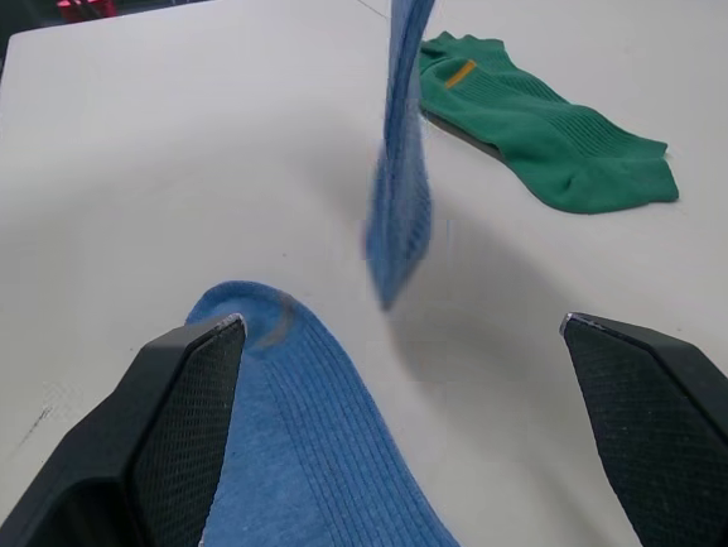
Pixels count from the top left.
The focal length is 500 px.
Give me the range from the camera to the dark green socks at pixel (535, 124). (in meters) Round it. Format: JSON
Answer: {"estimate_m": 0.33}
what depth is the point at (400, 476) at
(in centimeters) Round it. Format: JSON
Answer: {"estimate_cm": 17}
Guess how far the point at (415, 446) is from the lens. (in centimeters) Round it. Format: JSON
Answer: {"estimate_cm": 19}
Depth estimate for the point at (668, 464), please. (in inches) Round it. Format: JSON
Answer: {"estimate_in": 3}
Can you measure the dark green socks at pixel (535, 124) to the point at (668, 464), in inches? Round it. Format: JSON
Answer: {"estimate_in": 12}
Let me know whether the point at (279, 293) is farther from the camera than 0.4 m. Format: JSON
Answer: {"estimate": false}
